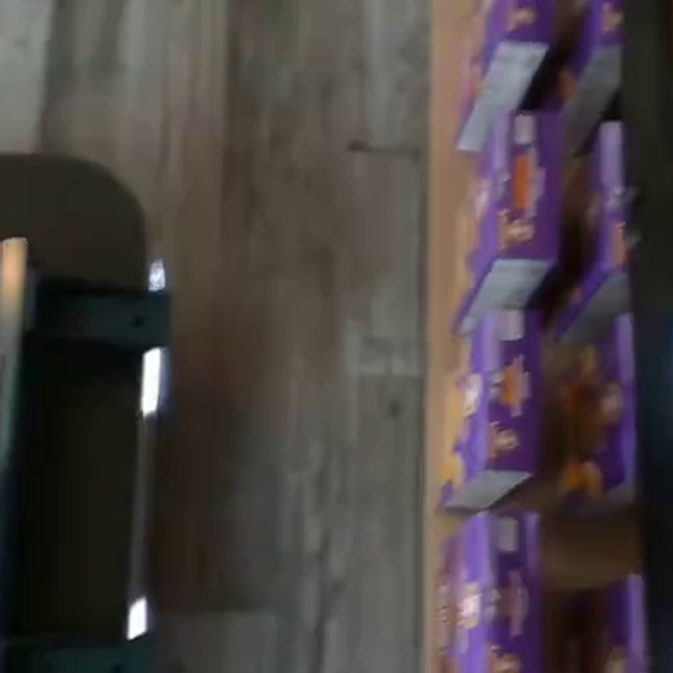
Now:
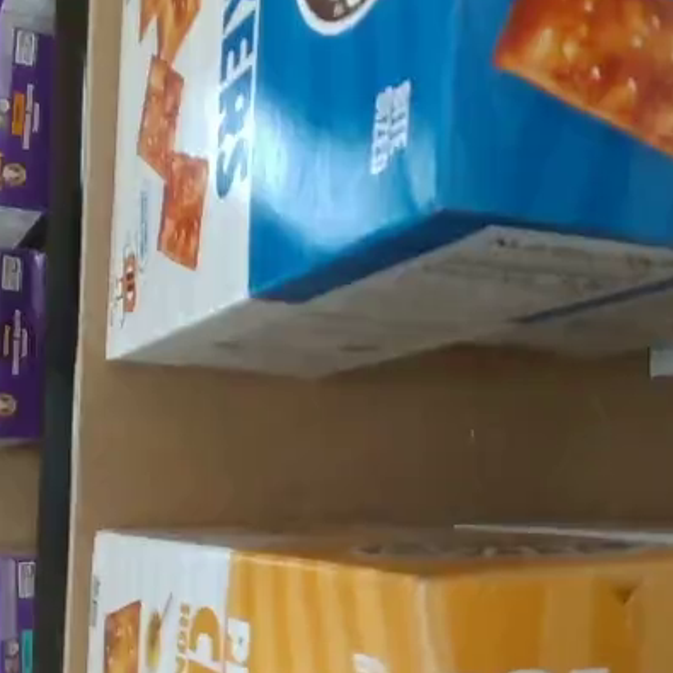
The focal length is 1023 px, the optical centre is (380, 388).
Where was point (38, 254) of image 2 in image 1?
[532, 515]
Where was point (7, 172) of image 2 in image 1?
[501, 441]
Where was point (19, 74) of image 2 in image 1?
[507, 350]
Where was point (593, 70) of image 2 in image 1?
out of view
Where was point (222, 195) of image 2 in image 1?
out of view
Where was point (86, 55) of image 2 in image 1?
out of view
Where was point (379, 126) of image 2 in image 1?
out of view
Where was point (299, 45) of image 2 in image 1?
out of view
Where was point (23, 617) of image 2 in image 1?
out of view
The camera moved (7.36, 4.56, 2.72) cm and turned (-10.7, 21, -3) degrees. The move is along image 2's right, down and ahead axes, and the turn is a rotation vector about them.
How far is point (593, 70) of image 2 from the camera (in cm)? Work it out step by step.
Same point in image 1: out of view, so can't triangulate
Depth by eye ~ 15.0 cm
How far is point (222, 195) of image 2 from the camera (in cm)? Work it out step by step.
Same point in image 1: out of view, so can't triangulate
Depth by eye ~ 23.0 cm
